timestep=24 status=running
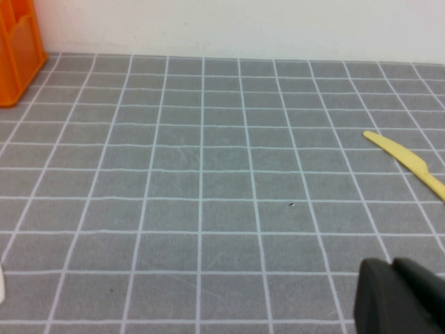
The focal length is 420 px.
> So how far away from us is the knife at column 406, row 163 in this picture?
41 centimetres
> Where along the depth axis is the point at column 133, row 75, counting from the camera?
54 centimetres
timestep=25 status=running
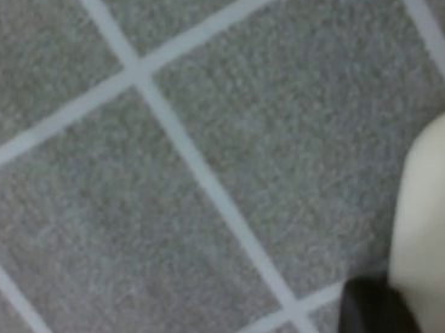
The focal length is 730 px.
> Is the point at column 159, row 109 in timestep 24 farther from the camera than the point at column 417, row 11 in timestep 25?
yep
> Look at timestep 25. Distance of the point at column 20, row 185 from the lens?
12 centimetres
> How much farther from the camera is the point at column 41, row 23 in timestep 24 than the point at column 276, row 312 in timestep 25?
42 centimetres
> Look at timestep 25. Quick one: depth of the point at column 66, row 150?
11 centimetres
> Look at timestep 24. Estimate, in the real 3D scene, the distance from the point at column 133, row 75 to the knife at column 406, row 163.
34 centimetres
